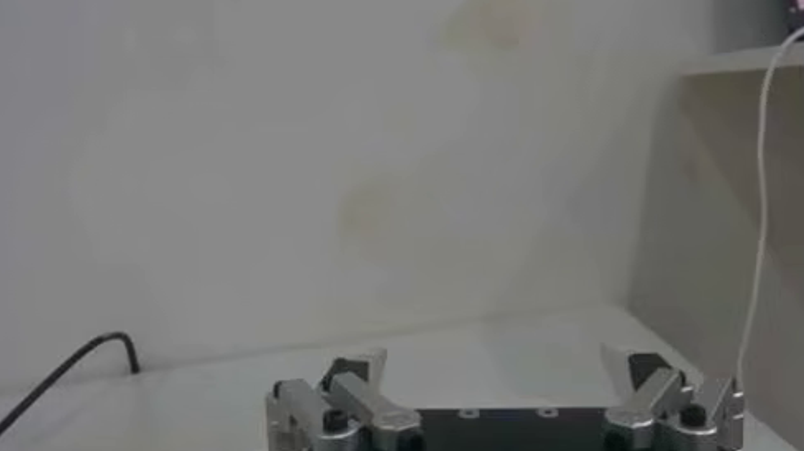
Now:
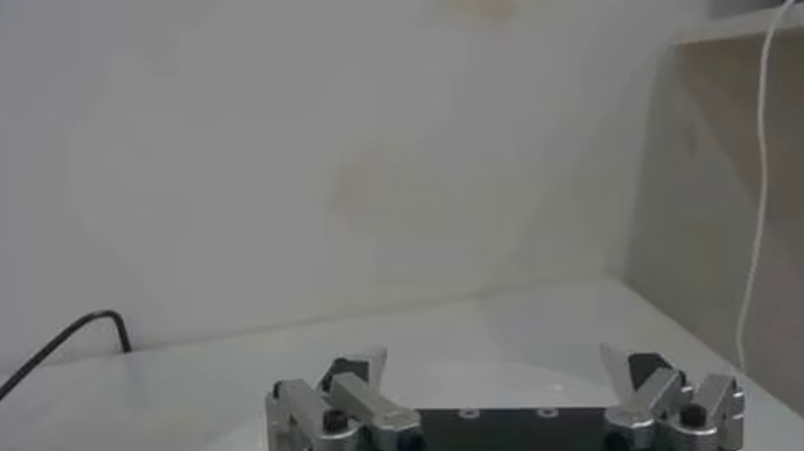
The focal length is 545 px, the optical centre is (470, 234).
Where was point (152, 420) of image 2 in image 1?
[158, 443]
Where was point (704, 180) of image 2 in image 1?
[706, 208]
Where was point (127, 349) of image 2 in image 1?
[135, 371]
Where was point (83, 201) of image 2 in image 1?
[96, 224]
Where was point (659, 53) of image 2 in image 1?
[662, 84]
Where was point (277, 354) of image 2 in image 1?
[282, 378]
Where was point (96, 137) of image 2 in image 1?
[110, 162]
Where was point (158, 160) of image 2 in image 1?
[170, 185]
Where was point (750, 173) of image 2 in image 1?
[752, 202]
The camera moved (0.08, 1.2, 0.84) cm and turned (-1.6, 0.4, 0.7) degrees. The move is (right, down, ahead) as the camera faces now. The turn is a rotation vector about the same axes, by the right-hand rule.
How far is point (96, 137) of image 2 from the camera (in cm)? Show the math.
In image 1: (110, 162)
Lens distortion: small
Corrected for the turn = (110, 162) rotated by (1.6, -0.4, -0.7) degrees = (102, 151)
Shift in y = 151 - 137 = 14 px
Pixels from centre = 151 - 234 = -83 px
Depth = (focal length * move down - pixels from centre * move ahead) / shift = (545 * 1.2 - (-83) * 0.84) / 14 = (654 - (-69.72)) / 14 = 723.72 / 14 = 51.7 cm
